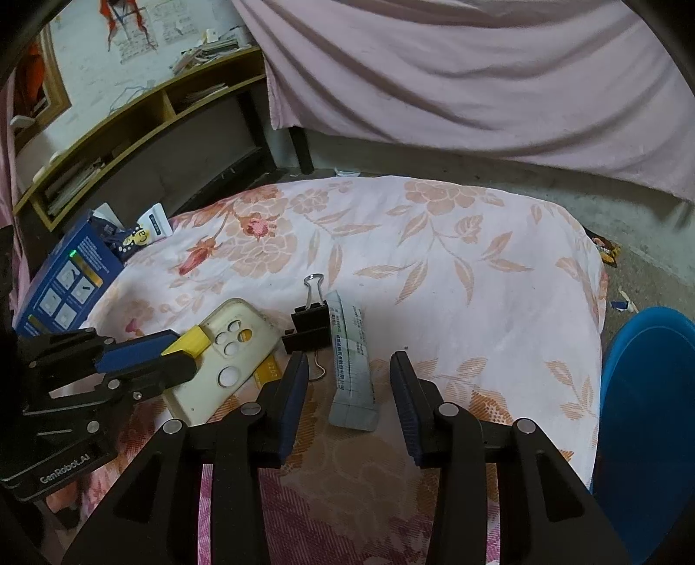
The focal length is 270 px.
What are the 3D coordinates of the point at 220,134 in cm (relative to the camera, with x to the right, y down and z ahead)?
(-60.9, -75.8, 104.4)

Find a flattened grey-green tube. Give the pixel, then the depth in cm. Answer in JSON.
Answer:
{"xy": [351, 374], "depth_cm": 11.1}

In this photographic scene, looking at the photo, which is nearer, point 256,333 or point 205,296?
point 256,333

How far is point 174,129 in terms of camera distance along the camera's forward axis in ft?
2.024

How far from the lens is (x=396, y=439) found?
0.095 metres

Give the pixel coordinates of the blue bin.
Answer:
[647,417]

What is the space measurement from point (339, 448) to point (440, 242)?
5.05 inches

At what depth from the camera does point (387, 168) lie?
105.3cm

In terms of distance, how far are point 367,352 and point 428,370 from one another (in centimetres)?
3.2

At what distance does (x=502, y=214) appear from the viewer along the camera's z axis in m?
0.153

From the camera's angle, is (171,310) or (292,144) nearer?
(171,310)

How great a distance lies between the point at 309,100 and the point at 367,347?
100.9cm

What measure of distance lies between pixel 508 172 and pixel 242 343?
3.318 feet

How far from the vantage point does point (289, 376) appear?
3.76 inches

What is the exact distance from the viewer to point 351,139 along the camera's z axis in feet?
3.341

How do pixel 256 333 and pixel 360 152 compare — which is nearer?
pixel 256 333

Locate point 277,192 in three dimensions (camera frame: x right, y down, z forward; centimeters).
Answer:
(-6.2, -8.9, 22.9)

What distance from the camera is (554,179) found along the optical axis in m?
0.665

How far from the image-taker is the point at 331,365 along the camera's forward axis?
128mm
